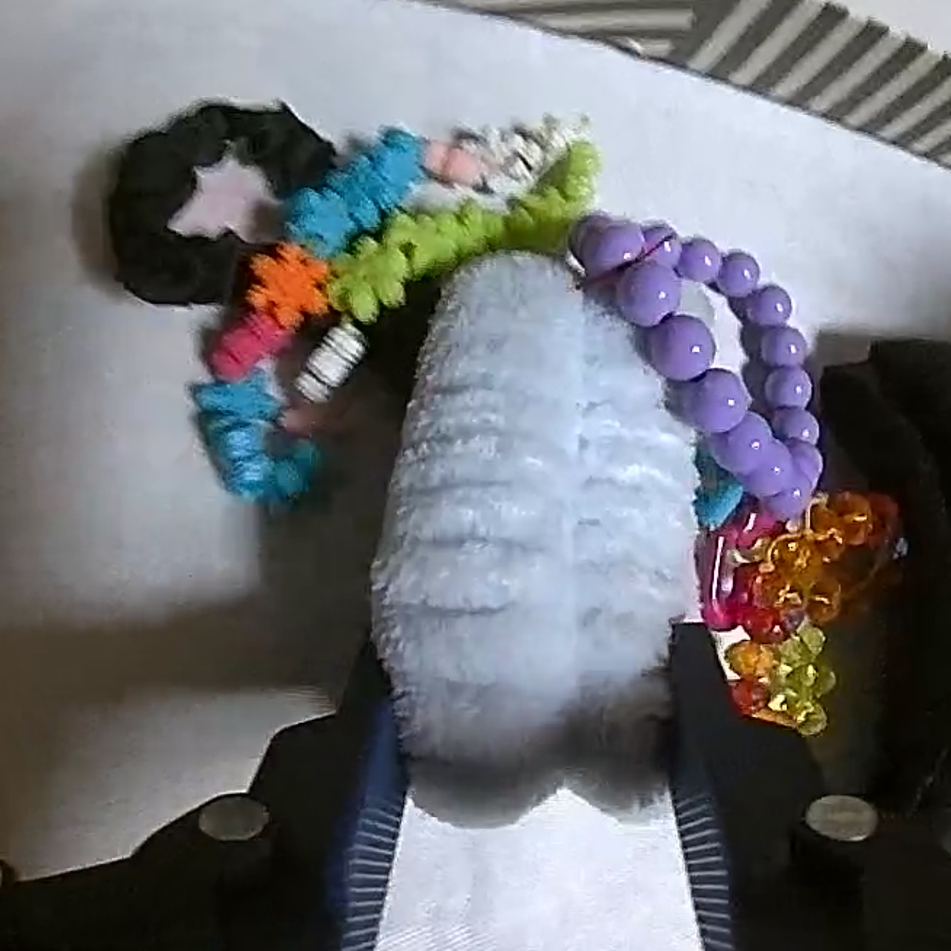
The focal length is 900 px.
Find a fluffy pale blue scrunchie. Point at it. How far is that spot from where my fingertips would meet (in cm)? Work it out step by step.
Where the fingertips would meet: at (543, 654), depth ≈ 13.1 cm
Fluffy pale blue scrunchie: at (538, 537), depth ≈ 10.8 cm
Forward = object depth - fingertip depth = 10.8 - 13.1 = -2.3 cm
Right of the fingertips ≈ -0.1 cm
Down from the fingertips ≈ -2.1 cm
Distance = sqrt(forward^2 + right^2 + down^2) = sqrt((-2.3)^2 + (-0.1)^2 + (-2.1)^2) = 3.1 cm
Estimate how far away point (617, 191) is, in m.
0.18
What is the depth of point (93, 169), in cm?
14.5
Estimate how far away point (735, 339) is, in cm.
17.7
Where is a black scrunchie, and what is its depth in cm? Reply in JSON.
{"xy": [166, 268], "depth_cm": 12.8}
